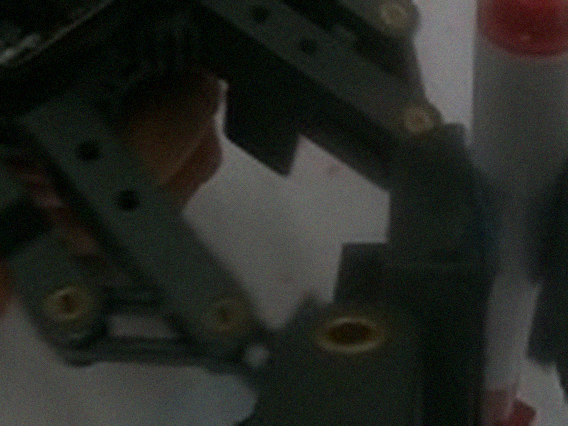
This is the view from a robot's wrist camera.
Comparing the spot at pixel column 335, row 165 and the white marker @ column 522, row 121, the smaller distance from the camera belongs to the white marker @ column 522, row 121.
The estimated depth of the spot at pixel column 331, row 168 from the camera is 0.273 meters.
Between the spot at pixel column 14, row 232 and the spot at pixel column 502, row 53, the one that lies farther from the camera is the spot at pixel column 14, row 232.
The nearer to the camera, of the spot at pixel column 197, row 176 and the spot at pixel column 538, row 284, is the spot at pixel column 538, row 284.
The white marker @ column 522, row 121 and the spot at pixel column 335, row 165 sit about 0.190 meters from each other.
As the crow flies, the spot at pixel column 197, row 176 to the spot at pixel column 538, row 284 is 0.121 meters.
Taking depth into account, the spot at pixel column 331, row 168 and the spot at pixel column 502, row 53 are 0.193 meters apart.
